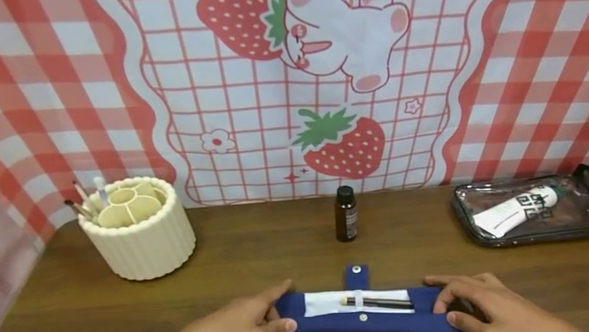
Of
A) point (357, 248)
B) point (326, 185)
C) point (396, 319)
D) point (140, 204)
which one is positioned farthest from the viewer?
point (326, 185)

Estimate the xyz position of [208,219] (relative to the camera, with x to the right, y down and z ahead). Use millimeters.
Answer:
(-143, 100, 669)

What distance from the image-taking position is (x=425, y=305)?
471 millimetres

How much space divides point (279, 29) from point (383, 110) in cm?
19.2

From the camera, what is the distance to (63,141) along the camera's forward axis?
0.59m

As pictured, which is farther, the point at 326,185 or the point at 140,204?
the point at 326,185

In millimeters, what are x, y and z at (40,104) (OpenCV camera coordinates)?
(-324, -84, 549)

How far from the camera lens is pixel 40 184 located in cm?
62.1

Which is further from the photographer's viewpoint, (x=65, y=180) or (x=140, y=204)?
(x=65, y=180)

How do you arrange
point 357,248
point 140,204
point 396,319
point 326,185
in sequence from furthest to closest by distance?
point 326,185
point 357,248
point 140,204
point 396,319

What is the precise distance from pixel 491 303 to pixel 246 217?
40.3 centimetres

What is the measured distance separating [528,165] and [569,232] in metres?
0.19

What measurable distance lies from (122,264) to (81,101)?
24.0 cm

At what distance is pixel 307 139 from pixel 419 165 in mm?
213

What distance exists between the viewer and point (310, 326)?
450 millimetres

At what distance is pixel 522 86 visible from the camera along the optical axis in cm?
60.0

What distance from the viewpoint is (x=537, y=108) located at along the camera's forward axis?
2.052ft

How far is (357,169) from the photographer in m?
0.66

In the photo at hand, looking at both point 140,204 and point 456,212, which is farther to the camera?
point 456,212

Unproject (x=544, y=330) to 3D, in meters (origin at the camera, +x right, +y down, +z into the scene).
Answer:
(0.241, 0.174, 0.353)

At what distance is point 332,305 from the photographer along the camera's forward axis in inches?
19.45

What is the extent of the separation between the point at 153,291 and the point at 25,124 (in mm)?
298

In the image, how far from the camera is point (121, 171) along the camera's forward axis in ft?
2.08
